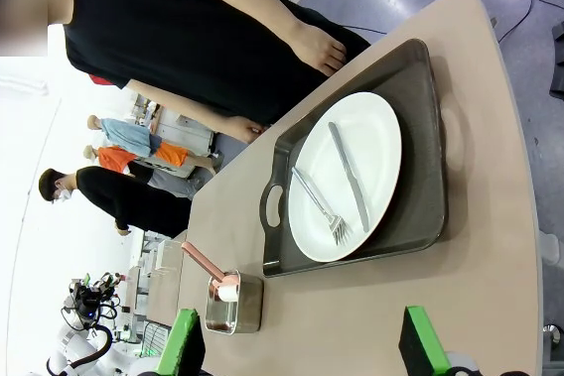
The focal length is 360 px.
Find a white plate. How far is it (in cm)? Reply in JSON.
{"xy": [366, 123], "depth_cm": 50.2}
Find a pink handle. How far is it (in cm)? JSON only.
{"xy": [188, 247], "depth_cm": 68.6}
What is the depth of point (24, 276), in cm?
387.7
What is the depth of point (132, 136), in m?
3.569
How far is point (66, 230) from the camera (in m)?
4.394
